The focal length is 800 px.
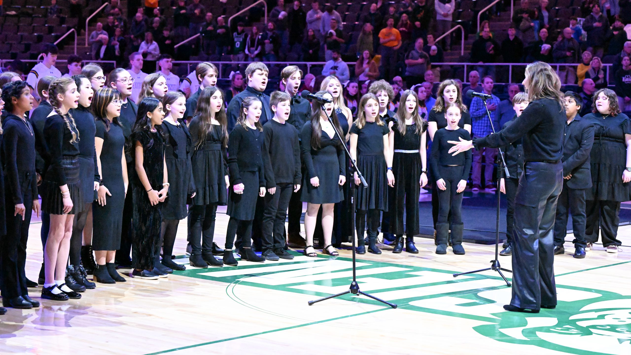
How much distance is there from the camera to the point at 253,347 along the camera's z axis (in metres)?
4.15

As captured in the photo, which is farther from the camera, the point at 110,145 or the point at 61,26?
the point at 61,26

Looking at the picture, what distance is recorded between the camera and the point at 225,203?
6699mm

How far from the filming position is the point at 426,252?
7574 mm

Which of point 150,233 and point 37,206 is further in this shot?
point 150,233

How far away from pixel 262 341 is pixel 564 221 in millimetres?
4158

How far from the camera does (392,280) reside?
6121mm

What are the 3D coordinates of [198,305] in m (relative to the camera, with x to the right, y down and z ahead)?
(-0.76, 0.83, 5.19)

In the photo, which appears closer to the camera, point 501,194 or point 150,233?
point 150,233

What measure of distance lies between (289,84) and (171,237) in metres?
1.83

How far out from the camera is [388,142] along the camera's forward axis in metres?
7.46

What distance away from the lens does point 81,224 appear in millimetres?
5543

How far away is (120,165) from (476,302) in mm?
2730

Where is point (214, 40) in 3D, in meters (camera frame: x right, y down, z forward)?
(-2.01, -2.72, 15.85)

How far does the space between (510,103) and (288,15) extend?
555cm

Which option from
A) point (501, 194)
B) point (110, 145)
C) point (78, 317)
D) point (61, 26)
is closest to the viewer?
point (78, 317)

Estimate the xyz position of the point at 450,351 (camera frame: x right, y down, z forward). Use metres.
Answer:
(0.70, 0.90, 4.12)

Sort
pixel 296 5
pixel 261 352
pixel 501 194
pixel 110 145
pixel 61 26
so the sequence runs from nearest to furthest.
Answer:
pixel 261 352
pixel 110 145
pixel 501 194
pixel 296 5
pixel 61 26

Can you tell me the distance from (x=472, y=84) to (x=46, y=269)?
27.5ft

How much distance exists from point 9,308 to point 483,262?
155 inches

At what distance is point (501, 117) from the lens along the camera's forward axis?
1146cm

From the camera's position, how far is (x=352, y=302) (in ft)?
17.5

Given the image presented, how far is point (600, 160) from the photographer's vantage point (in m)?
7.76
